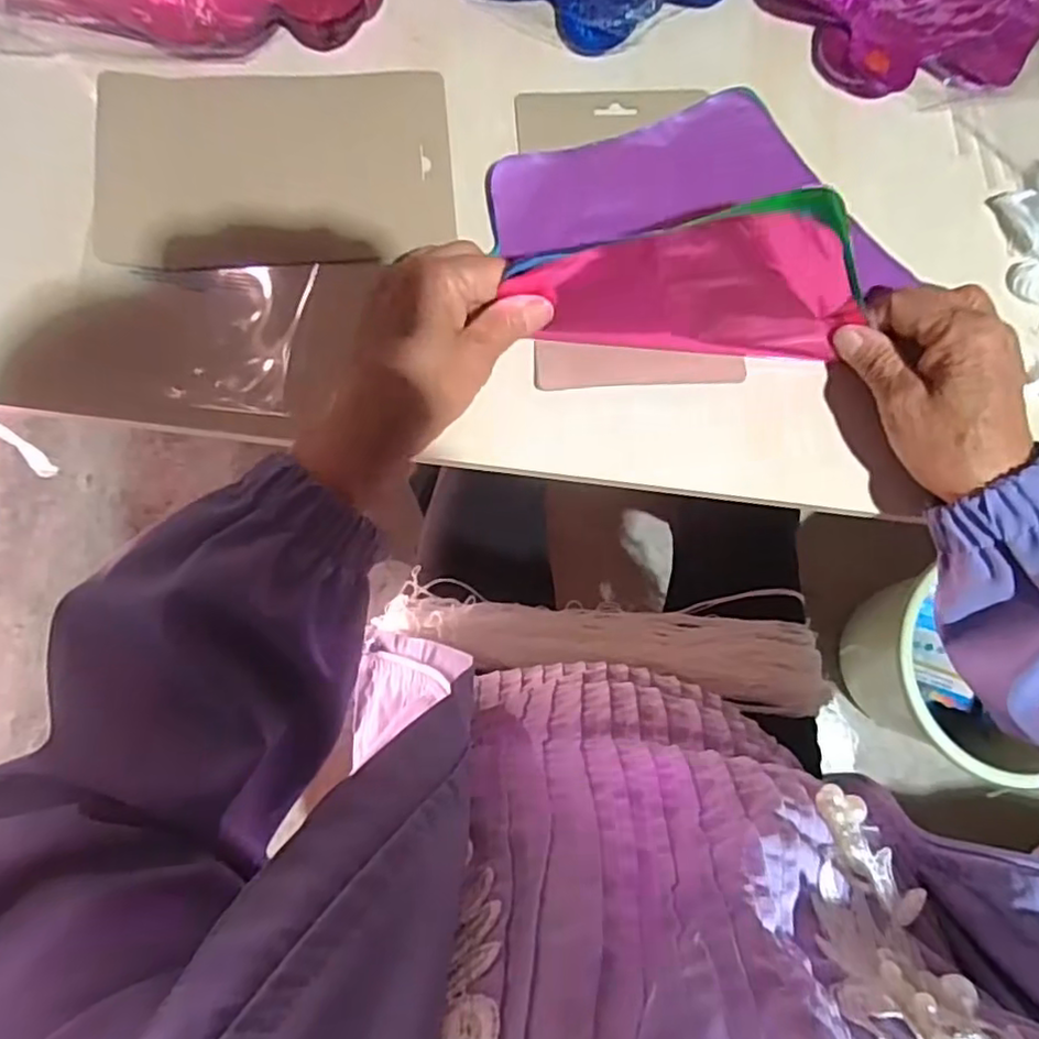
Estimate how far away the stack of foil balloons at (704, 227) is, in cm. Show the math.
Edges: (502, 284), (914, 284)
Real span ≈ 21.4 cm
Span in pixels = 914 − 502 = 412 px
Focal length ≈ 700 px
Distance = focal length × real span / span in pixels = 700 × 21.4 / 412 = 36.4 cm
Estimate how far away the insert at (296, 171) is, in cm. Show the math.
Edges: (93, 171), (451, 171)
Real span ≈ 19.6 cm
Span in pixels = 451 − 93 = 358 px
Distance = focal length × real span / span in pixels = 700 × 19.6 / 358 = 38.3 cm
